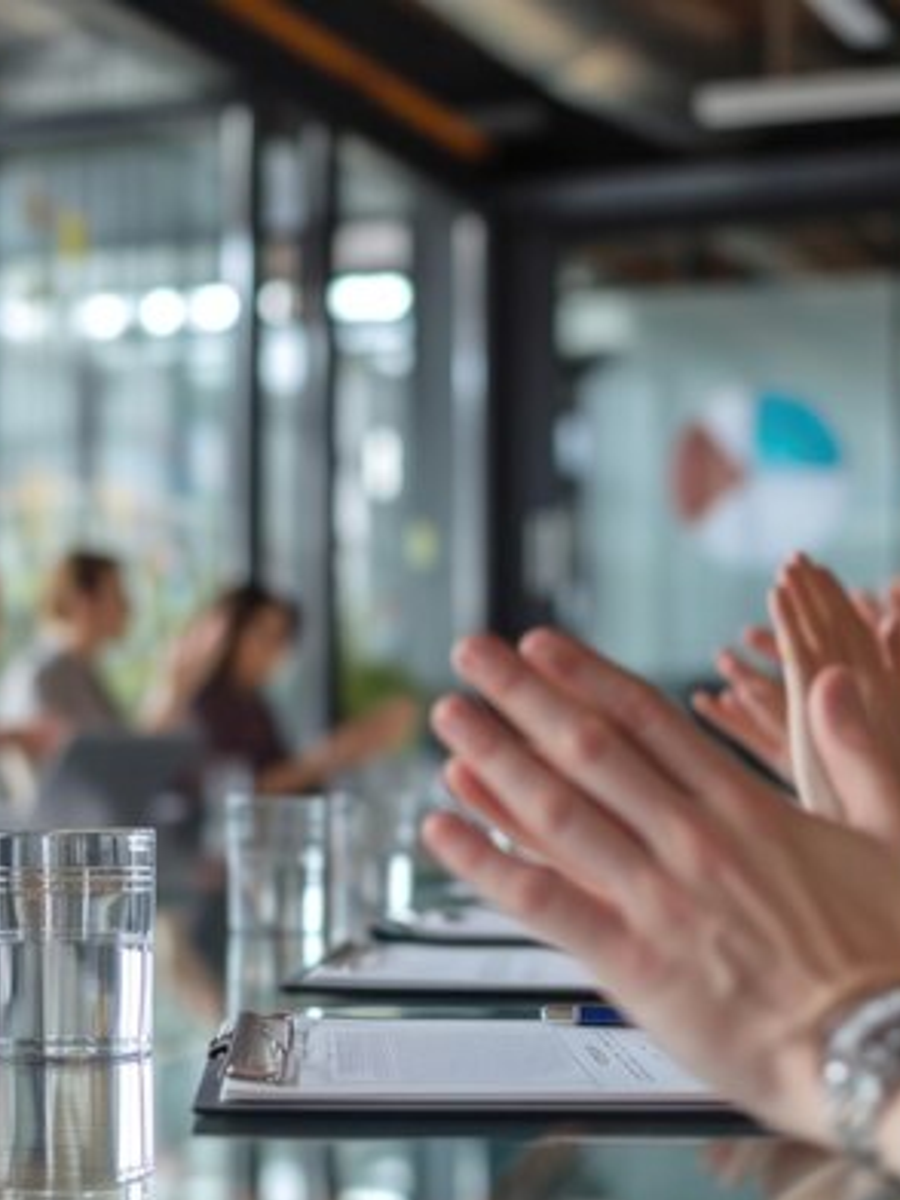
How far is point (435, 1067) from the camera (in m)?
1.080
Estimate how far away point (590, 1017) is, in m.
1.310
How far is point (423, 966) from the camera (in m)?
1.580
